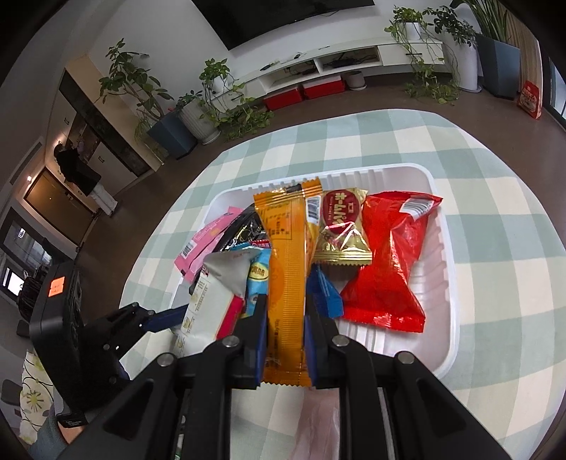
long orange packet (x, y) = 286,268
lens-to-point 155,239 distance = 37.7 centimeters
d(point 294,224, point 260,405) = 15.6 centimeters
